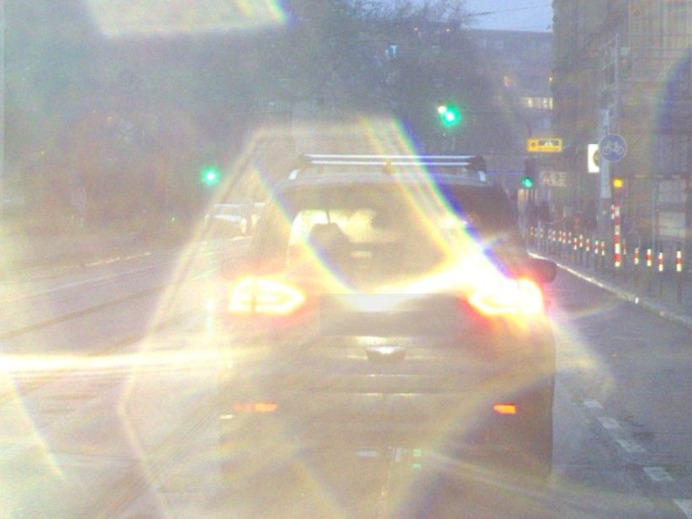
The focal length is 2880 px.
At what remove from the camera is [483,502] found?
14.8 m

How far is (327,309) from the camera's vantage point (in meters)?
14.8

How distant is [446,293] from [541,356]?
58 centimetres

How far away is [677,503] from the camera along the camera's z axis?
14.9 metres

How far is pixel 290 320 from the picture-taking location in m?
14.9

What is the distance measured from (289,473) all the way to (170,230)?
4.51 feet

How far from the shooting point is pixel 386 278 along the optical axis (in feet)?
48.6

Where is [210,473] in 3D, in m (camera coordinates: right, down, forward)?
(-0.69, 1.10, 14.89)

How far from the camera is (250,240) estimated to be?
14.8m

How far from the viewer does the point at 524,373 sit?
1477 centimetres

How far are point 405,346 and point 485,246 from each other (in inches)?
25.8

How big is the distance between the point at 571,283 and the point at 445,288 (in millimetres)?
3256

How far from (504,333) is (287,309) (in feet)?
3.69

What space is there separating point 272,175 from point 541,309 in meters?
1.55

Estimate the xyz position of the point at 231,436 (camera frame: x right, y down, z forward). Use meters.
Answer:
(-0.58, 0.89, 14.76)

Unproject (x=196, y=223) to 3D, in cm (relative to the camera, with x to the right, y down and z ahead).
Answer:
(-77, -18, 1480)

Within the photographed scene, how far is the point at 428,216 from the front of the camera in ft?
48.6

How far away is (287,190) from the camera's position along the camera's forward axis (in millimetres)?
14780
